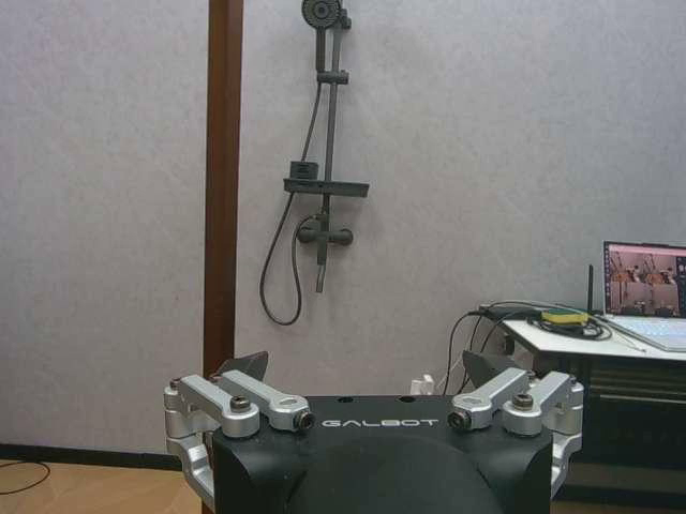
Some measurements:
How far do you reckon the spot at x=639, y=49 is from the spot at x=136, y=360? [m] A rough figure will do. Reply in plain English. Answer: distance from the spot at x=639, y=49 to the spot at x=136, y=360 is roughly 2.1 m
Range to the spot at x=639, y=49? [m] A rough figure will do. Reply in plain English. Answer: The spot at x=639, y=49 sits 1.4 m from the camera.
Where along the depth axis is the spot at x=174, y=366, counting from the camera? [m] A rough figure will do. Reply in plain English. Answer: By my estimate, the spot at x=174, y=366 is 1.6 m from the camera.
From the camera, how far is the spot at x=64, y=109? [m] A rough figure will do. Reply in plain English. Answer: In this image, the depth of the spot at x=64, y=109 is roughly 1.5 m.
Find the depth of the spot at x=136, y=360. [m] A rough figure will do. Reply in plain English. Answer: From the viewpoint of this photo, the spot at x=136, y=360 is 1.6 m away.
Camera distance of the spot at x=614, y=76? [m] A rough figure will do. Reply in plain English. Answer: The camera sees the spot at x=614, y=76 at a depth of 1.4 m.
